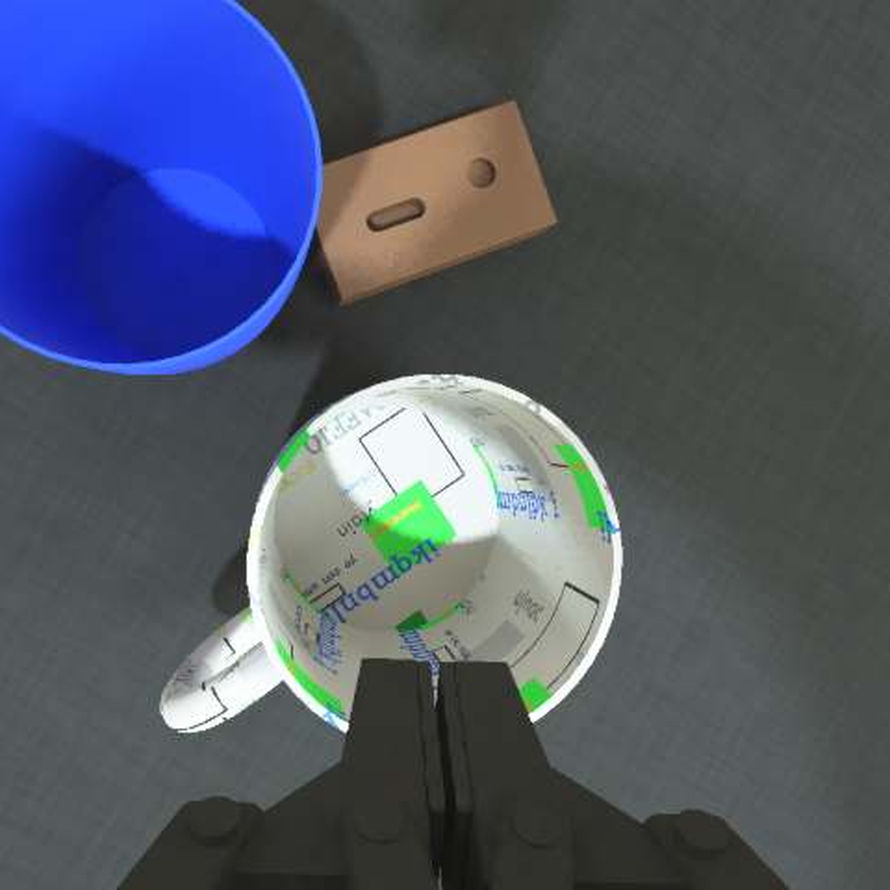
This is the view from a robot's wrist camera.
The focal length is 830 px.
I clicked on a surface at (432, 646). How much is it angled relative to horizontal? Approx. 84°.
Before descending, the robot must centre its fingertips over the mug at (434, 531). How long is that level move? Approx. 1.7 cm.
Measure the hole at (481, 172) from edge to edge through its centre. Approx. 0.9 cm.
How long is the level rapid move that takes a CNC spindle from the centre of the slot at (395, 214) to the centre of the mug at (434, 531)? Approx. 9.0 cm.
